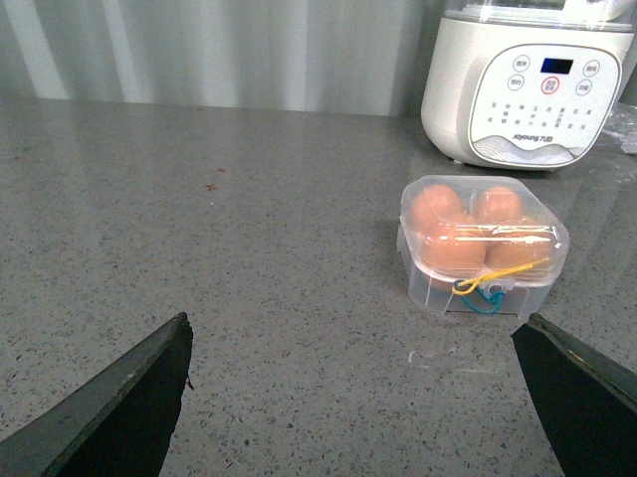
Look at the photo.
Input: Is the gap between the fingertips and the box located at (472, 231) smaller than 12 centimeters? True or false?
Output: false
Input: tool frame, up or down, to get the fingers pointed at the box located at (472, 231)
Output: down
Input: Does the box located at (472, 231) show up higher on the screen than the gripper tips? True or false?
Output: true
